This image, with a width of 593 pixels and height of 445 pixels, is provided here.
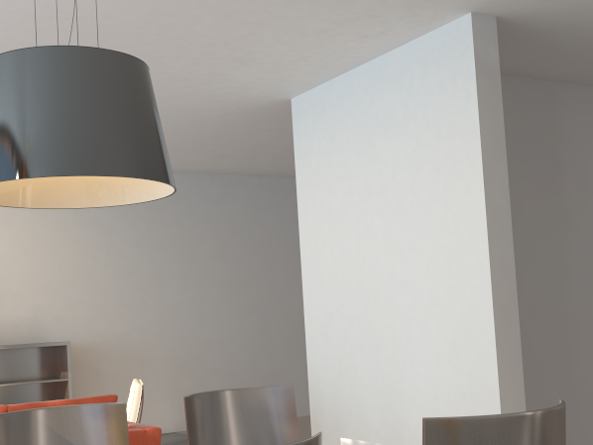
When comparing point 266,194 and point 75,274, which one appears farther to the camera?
point 266,194

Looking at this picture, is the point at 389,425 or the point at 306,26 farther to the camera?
the point at 389,425

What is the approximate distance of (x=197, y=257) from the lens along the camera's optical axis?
35.6 feet

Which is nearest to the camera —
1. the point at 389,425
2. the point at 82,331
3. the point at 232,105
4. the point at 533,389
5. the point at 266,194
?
the point at 389,425

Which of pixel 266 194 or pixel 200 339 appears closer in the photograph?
pixel 200 339

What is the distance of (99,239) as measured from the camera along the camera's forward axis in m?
10.2

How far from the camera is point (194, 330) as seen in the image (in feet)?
35.1

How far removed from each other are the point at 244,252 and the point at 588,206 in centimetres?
477

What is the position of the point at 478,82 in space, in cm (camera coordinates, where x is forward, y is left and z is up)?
(573, -117, 90)

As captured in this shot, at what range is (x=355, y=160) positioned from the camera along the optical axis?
6.85 meters

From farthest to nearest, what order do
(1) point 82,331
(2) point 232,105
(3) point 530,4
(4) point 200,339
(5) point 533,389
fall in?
(4) point 200,339
(1) point 82,331
(2) point 232,105
(5) point 533,389
(3) point 530,4

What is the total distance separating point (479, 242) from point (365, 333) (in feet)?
4.66

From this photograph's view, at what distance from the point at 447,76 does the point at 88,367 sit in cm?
586

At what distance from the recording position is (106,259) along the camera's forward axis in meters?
10.2

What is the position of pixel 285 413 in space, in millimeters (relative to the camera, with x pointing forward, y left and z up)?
(3439, 45, -756)

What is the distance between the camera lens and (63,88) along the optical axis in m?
2.21

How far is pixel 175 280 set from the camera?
10.6m

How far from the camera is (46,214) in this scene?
9.93m

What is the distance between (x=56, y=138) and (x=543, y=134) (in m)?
6.00

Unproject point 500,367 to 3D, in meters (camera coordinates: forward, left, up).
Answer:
(5.53, -1.29, -0.91)

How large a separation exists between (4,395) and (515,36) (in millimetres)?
6361

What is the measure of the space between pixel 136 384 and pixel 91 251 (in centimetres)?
383

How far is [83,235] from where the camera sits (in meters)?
10.1
